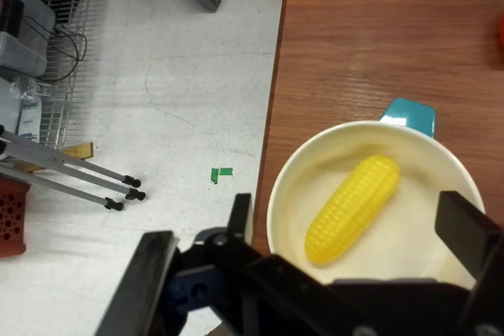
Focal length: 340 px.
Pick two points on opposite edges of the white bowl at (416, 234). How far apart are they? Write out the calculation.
True span ~ 12.1 cm
Edge pixels: (269, 199), (484, 207)
Span in pixels = sqrt((484 - 269)**2 + (207 - 199)**2) = 215 px
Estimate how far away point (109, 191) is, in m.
1.133
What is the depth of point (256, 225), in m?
0.280
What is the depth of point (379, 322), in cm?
7.4
